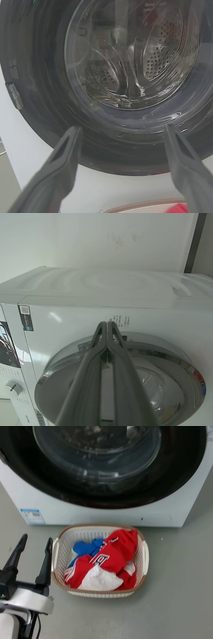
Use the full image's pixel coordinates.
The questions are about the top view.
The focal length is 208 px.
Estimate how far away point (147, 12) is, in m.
0.37
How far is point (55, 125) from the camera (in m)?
0.39
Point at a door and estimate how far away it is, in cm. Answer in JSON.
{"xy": [144, 47], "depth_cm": 41.9}
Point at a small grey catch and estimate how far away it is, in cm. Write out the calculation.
Position in the image: (14, 95)
Edge pixels: (9, 83), (20, 109)
Apparent size = sqrt((20 - 9)^2 + (109 - 83)^2) = 28 px
True size: about 4.6 cm
Distance = focal length * true size / apparent size = 208 * 4.6 / 28 = 34.2 cm
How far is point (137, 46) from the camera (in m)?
0.41
